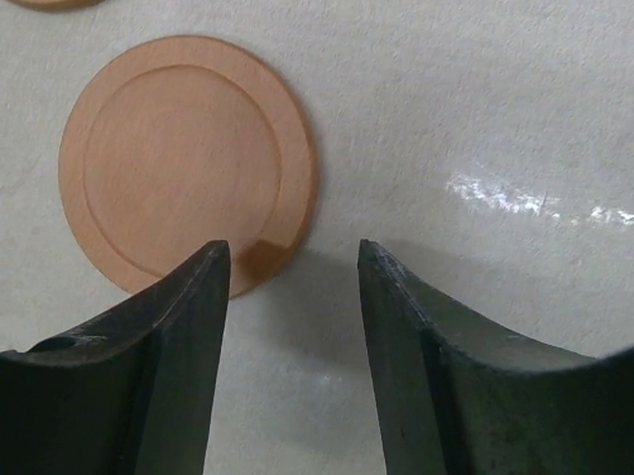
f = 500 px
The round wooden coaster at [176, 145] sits 166 mm from the camera.
